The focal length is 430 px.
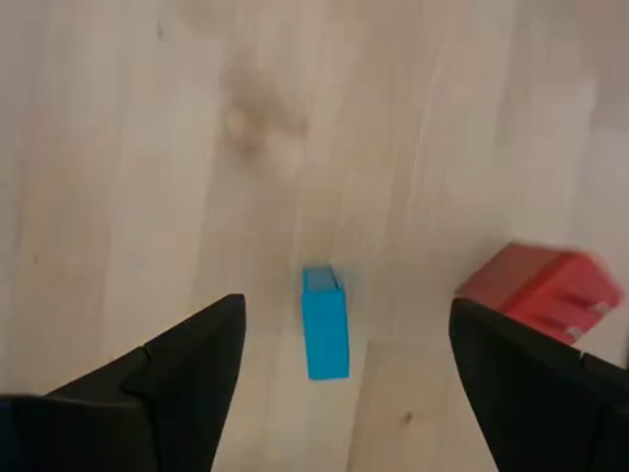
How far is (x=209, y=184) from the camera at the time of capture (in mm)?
214

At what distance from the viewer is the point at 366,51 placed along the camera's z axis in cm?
21.3

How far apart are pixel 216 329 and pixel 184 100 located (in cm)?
16.1

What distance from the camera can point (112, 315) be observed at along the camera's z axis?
21.6 cm

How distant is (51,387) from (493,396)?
0.730 feet

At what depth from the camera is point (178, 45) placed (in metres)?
0.21

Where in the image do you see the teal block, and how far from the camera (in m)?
[324, 323], 0.156 m

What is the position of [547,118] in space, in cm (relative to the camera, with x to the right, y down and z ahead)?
(11.9, -6.0, 21.9)

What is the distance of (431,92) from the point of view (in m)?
0.22

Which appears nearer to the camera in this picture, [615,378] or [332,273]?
[615,378]

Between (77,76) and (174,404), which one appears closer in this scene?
(174,404)

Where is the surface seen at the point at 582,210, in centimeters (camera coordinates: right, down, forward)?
(14.0, -1.3, 22.3)

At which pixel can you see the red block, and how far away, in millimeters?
[539,291], 165 millimeters

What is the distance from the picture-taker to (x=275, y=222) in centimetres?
21.6

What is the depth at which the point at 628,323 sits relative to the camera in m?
0.23

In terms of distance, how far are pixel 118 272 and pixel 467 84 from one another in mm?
201

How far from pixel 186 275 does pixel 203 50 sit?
11.3cm

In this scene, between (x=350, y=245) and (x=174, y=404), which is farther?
(x=350, y=245)

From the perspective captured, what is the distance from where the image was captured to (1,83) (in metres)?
0.21
